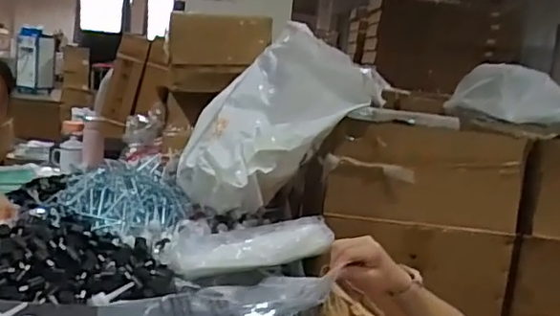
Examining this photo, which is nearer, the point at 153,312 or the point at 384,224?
the point at 153,312

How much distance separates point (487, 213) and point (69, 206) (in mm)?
993

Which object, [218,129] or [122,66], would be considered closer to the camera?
[218,129]

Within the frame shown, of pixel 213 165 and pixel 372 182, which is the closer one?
pixel 213 165

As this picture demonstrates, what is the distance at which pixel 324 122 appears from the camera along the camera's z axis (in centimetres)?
146.5

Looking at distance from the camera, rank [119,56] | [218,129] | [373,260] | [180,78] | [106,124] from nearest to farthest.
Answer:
[373,260] < [218,129] < [180,78] < [106,124] < [119,56]

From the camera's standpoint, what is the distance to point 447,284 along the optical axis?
1.556 m

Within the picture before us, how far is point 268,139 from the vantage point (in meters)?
1.444

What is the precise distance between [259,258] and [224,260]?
5.8cm

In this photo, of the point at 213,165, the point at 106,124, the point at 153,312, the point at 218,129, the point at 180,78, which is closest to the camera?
the point at 153,312

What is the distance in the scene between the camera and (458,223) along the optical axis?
1509mm

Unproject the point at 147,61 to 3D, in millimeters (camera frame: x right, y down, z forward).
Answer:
(-615, -447, 2779)

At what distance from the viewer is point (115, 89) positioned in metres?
2.872

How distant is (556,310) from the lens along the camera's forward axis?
4.793ft

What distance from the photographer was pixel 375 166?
1555 mm

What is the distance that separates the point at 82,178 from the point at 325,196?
698 mm

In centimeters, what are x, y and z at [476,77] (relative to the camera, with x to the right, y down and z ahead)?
(84.6, -34.8, 257.6)

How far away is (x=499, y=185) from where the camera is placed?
58.86 inches

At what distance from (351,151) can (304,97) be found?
0.193 metres

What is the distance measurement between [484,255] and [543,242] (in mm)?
145

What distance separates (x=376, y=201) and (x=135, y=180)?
63.3 cm

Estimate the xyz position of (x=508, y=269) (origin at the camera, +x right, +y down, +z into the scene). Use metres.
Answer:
(0.593, 0.288, 1.548)

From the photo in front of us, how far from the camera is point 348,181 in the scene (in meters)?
1.598
